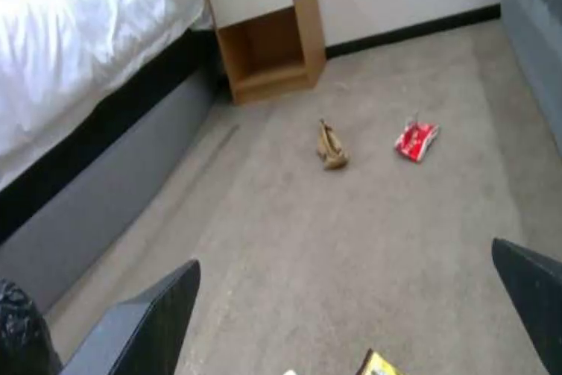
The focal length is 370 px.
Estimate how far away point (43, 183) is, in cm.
94.4
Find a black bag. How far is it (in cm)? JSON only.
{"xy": [9, 358], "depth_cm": 43.3}
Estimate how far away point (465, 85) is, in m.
1.255
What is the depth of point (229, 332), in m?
0.736
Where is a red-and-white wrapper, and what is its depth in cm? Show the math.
Location: (414, 142)
Opposite edges: (404, 130), (429, 145)
Size in the image = sqrt((429 - 404)**2 + (145 - 130)**2) = 29 px
Physical size ~ 7.7 cm
Depth = focal length * physical size / size in the image = 370 * 7.7 / 29 = 98.2 cm
